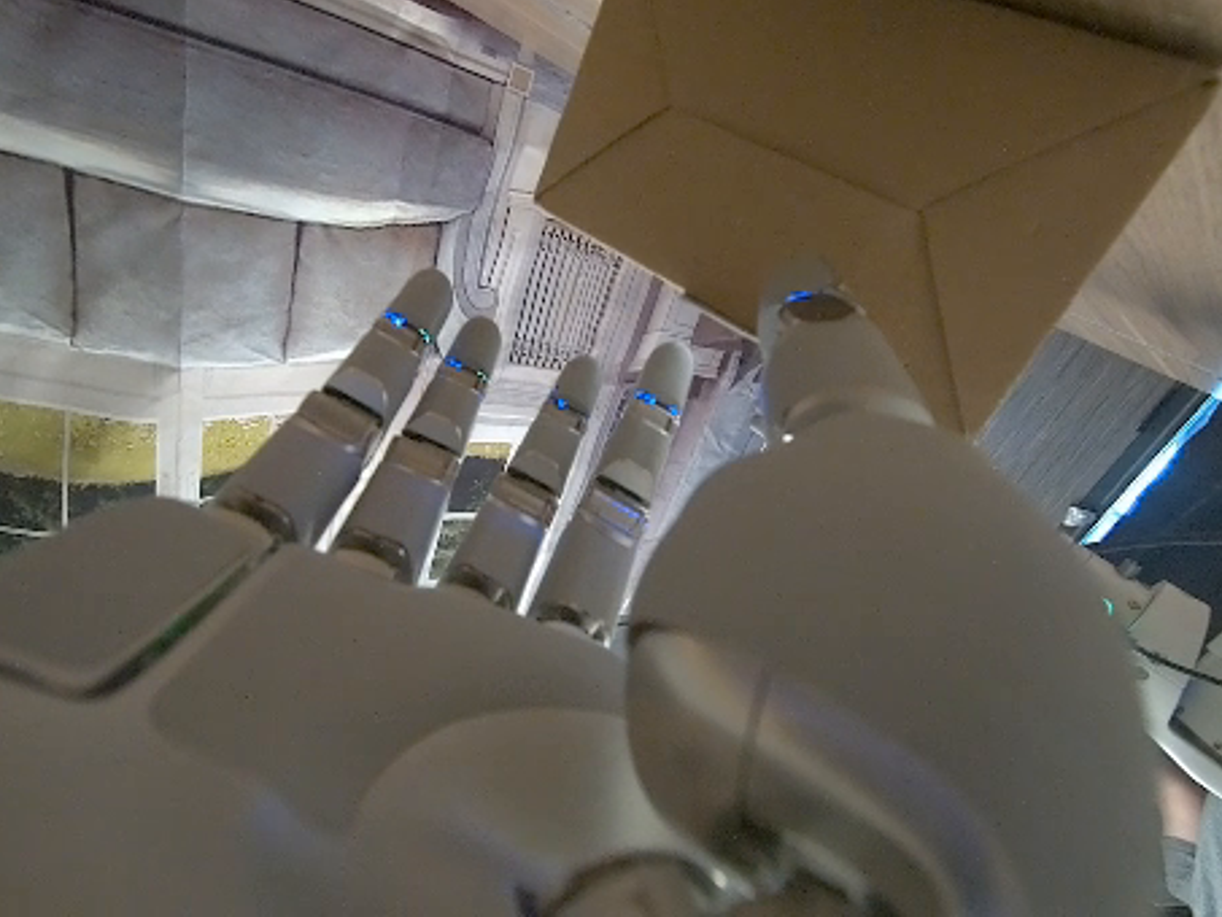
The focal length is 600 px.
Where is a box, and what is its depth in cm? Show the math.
Pixel: (883, 136)
Opposite edges: (581, 71), (1100, 255)
Span in pixels = sqrt((1100 - 581)**2 + (255 - 71)**2) = 551 px
Real span ~ 14.2 cm
Distance = focal length * real span / span in pixels = 600 * 14.2 / 551 = 15.5 cm
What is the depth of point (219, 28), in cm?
49.8
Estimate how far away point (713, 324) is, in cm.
102.4
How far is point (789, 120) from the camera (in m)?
0.160
